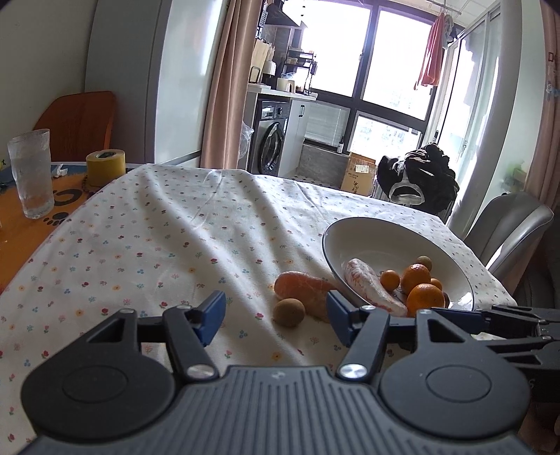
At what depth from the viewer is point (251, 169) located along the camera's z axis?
5.695 ft

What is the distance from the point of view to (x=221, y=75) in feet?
3.345

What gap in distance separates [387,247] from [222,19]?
1.178 m

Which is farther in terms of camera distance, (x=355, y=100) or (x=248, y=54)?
(x=355, y=100)

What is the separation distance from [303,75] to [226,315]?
2839mm

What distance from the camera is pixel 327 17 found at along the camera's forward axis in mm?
2087

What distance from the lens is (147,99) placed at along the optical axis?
77.3 cm

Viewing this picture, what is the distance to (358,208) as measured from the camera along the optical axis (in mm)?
491

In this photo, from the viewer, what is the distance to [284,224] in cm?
35.9

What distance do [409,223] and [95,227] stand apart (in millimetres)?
543

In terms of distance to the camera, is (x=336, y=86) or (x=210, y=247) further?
(x=336, y=86)

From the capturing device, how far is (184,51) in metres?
0.775

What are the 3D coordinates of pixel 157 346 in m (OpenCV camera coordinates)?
(-0.093, 0.088, 0.174)

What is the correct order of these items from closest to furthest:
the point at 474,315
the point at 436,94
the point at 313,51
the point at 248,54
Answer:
the point at 474,315 < the point at 248,54 < the point at 436,94 < the point at 313,51

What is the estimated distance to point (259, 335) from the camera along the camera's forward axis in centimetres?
20.4

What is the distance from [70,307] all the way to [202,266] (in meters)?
0.143

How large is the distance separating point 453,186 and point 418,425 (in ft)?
4.366

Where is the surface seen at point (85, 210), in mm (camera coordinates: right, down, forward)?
(-268, -33, 292)

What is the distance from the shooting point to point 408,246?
1.129ft

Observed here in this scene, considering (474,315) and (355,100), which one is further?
(355,100)

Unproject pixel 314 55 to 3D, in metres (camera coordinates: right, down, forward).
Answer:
(0.395, -1.899, 2.286)

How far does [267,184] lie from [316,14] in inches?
109.51

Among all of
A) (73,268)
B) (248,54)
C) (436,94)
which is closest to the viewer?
(73,268)
